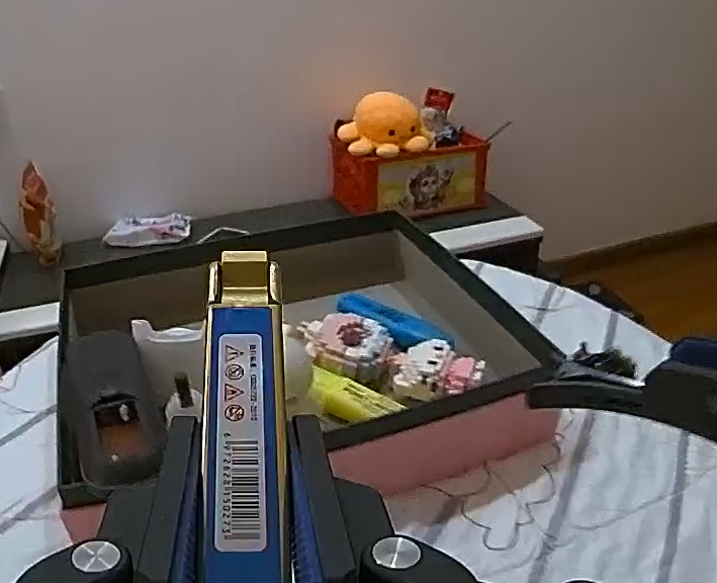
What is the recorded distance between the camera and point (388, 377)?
40.9 cm

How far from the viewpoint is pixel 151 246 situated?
4.242 feet

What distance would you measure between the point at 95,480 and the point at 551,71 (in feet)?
5.586

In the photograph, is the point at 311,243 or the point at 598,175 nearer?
the point at 311,243

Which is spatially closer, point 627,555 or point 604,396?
point 604,396

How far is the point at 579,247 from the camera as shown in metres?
1.995

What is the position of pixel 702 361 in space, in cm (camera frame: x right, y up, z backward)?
(10.9, -2.2, -17.4)

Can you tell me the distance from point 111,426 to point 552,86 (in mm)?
1681

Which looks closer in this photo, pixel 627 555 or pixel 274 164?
pixel 627 555

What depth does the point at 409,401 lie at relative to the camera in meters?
0.393

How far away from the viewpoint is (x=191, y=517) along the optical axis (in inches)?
3.58

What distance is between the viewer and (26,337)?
3.354 feet

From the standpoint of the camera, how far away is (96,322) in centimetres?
45.1

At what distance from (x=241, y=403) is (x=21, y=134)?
1.335 meters

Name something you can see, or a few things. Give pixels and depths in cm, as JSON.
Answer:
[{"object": "blue-and-gold bar", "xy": [245, 439], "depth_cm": 10.7}]

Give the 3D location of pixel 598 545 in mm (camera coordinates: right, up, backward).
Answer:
(132, -132, -295)

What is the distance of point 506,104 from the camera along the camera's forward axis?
1.640m

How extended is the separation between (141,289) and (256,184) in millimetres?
1039
